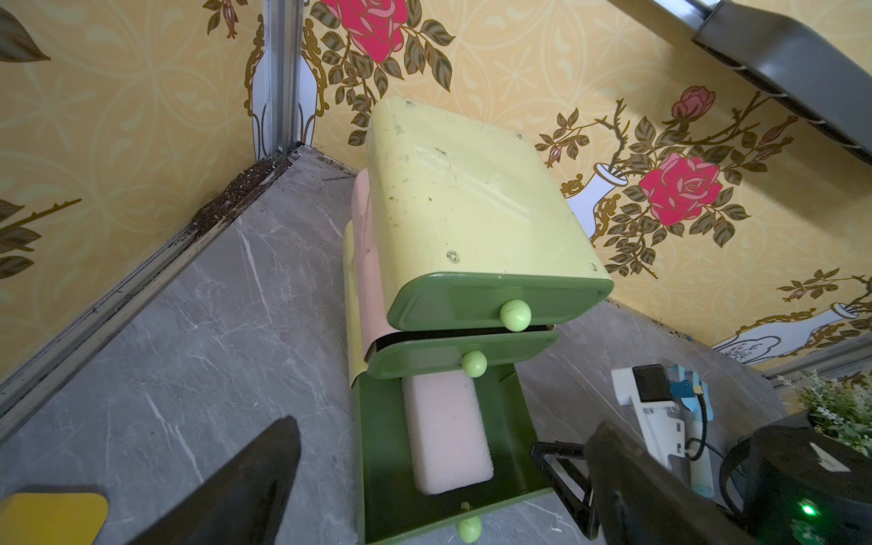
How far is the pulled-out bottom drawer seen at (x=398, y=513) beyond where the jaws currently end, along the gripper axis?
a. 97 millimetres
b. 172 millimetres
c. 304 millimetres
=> a
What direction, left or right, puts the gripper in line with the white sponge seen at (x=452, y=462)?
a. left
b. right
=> b
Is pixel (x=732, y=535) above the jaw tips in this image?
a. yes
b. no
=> b
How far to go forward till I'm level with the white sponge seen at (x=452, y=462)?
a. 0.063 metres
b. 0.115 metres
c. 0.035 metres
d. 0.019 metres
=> b
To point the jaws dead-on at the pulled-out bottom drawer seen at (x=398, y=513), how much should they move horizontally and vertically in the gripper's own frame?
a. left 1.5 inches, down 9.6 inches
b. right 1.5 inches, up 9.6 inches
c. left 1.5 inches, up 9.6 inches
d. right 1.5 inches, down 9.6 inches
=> a
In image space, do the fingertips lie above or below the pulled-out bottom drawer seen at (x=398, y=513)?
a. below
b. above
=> b
